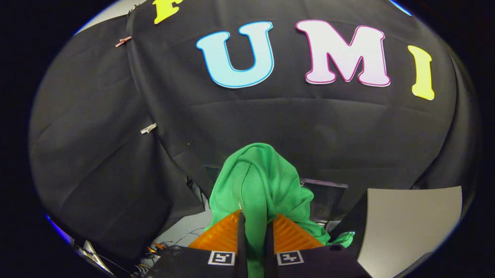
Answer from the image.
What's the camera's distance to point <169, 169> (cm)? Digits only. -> 102.3
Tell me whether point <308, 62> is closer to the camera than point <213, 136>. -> yes
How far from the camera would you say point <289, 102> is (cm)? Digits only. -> 59.3
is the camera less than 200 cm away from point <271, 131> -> yes
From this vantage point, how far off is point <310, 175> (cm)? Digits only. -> 78.9
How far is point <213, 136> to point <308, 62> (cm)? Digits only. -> 61.0
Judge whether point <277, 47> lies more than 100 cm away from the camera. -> no
